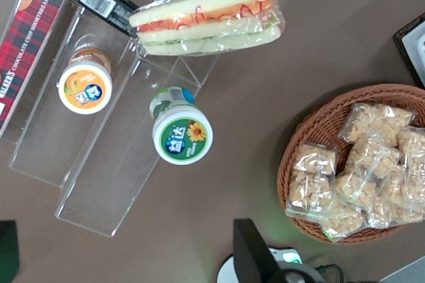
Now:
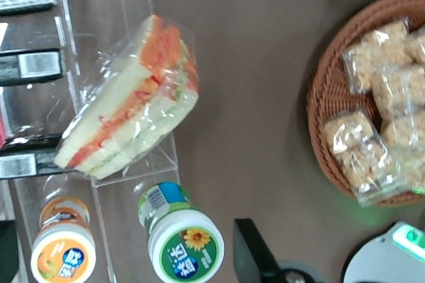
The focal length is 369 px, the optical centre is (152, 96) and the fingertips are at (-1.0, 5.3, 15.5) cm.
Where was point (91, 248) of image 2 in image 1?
[108, 95]
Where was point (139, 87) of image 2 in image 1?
[247, 3]
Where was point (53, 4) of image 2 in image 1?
out of view
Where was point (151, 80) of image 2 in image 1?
[258, 5]
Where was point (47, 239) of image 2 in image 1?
[86, 66]
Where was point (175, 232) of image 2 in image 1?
[187, 118]
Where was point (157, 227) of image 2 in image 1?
[177, 107]
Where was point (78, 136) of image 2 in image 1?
[167, 10]
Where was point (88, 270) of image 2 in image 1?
[95, 108]
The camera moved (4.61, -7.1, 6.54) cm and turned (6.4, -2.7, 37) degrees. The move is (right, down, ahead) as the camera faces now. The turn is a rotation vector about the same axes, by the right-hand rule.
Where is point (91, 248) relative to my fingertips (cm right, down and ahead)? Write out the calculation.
Match in image 1: (108, 95)
Lens distortion: small
With the camera's turn undone = (108, 95) rotated by (-6.4, 2.7, -37) degrees = (145, 155)
Disparity in y = 155 − 248 = -93 px
Pixels from centre = 155 − 96 = 59 px
Depth = (focal length × move down − pixels from centre × move ahead) / disparity = (369 × (-7.1) − 59 × 6.54) / (-93) = (-2619.9 − 385.86) / (-93) = -3005.76 / (-93) = 32.3 cm
Right of the camera = (x − centre x) × depth / focal length = (91 − 152) × 32.3 / 369 = -5.3 cm
Down from the camera = (y − centre y) × depth / focal length = (248 − 96) × 32.3 / 369 = 13.3 cm
From the fingertips = (right, down, depth) − fingertips = (-5.3, 13.3, 32.3) − (-1.0, 5.3, 15.5) = (-4.3, 8.0, 16.8) cm
Between the fingers? no
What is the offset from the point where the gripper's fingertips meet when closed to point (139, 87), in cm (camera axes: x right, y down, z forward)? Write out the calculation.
Match in image 1: (247, 3)
Lens distortion: small
With the camera's turn undone = (247, 3) rotated by (-6.4, 2.7, -37) degrees = (200, 0)
Disparity in y = 0 − 87 = -87 px
Pixels from centre = 0 − 96 = -96 px
Depth = (focal length × move down − pixels from centre × move ahead) / disparity = (369 × (-7.1) − (-96) × 6.54) / (-87) = (-2619.9 − (-627.84)) / (-87) = -1992.06 / (-87) = 22.9 cm
Right of the camera = (x − centre x) × depth / focal length = (139 − 152) × 22.9 / 369 = -0.8 cm
Down from the camera = (y − centre y) × depth / focal length = (87 − 96) × 22.9 / 369 = -0.6 cm
From the fingertips = (right, down, depth) − fingertips = (-0.8, -0.6, 22.9) − (-1.0, 5.3, 15.5) = (0.2, -5.9, 7.4) cm
Between the fingers? no
